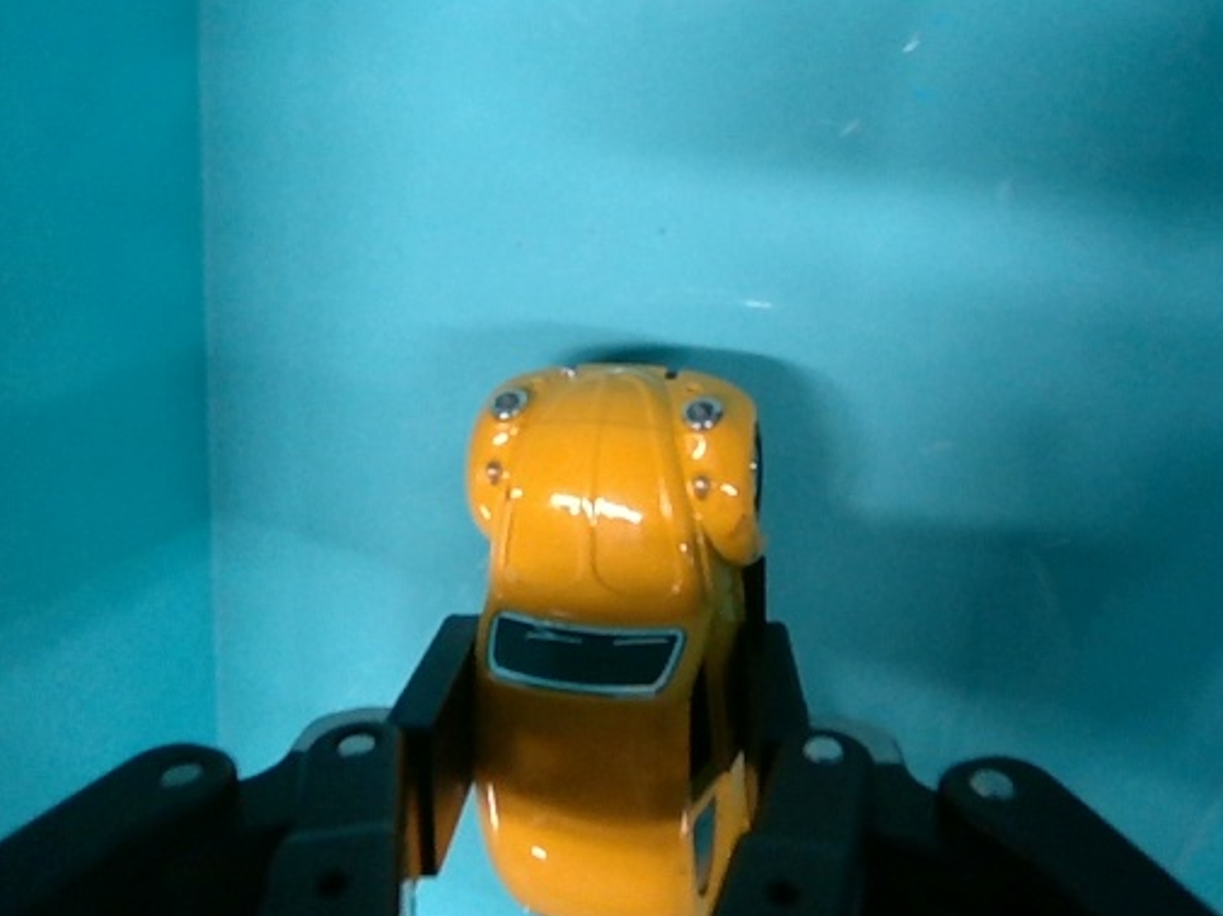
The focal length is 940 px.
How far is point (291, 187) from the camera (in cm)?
17.7
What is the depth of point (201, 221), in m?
0.183
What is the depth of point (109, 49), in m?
0.153
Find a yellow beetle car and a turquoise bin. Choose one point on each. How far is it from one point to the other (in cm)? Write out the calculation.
Yellow beetle car: pixel (612, 474), depth: about 13.9 cm
Turquoise bin: pixel (980, 109), depth: about 14.2 cm
Offset across the image: about 7.8 cm
Depth offset = 14.2 - 13.9 = 0.3 cm
Straight-line distance = sqrt(offset across the image^2 + depth offset^2) = sqrt(7.8^2 + 0.3^2) = 7.8 cm
